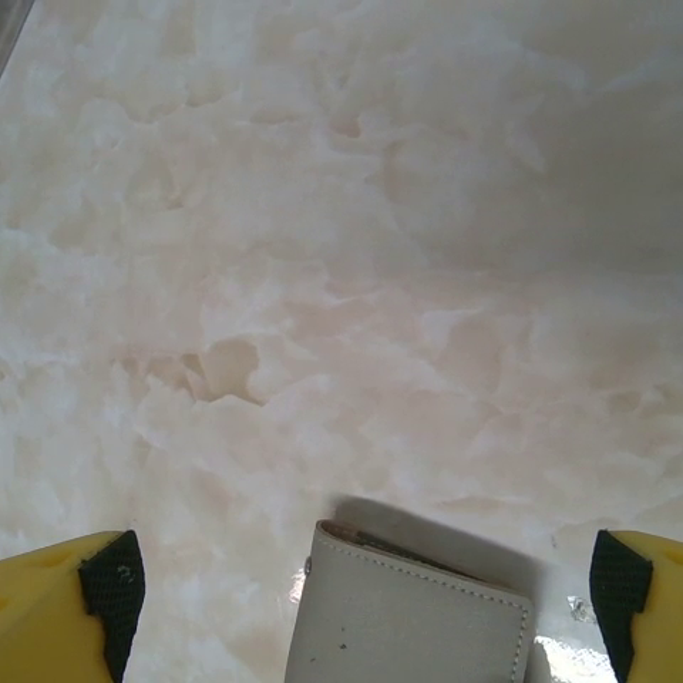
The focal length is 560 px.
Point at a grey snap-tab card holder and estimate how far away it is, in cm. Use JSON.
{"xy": [387, 615], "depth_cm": 18.7}
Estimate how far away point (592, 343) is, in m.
0.175
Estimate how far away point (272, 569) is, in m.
0.224
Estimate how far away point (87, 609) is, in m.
0.077
